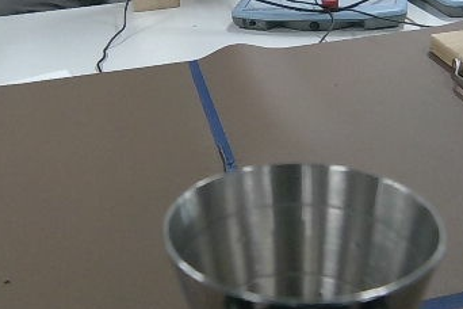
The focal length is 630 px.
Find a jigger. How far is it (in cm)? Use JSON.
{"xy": [306, 263], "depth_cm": 22.3}
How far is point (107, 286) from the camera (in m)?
0.349
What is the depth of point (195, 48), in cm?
102.8
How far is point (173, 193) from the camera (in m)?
0.432
